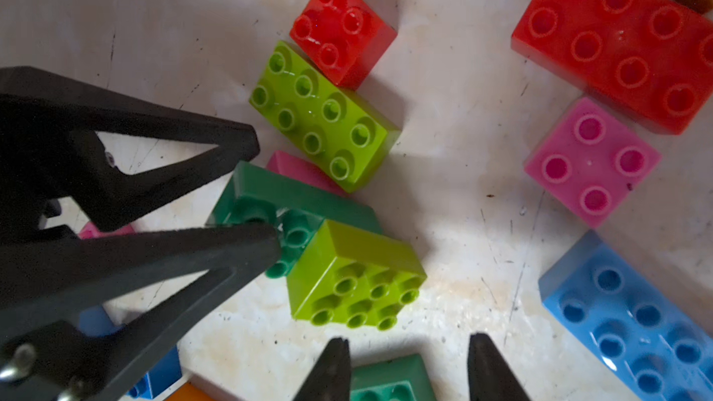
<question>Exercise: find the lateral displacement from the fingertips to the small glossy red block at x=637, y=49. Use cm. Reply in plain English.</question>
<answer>In the left-right direction, the small glossy red block at x=637, y=49 is displaced from the claw by 7.5 cm right.</answer>
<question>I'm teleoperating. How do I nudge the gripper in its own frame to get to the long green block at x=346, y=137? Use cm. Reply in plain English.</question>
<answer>In gripper coordinates, the offset from the fingertips to the long green block at x=346, y=137 is 2.6 cm left, 3.6 cm up and 7.3 cm forward.</answer>
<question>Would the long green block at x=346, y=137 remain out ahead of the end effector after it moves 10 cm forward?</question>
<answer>no</answer>
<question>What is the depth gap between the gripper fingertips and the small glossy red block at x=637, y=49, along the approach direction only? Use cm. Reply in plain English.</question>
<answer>To be level with the small glossy red block at x=637, y=49, the gripper must still advance 5.4 cm.</answer>
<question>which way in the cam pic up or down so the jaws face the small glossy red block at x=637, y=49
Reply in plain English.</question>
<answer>To point straight at the small glossy red block at x=637, y=49, the robot's hand shifts in its camera picture up.</answer>
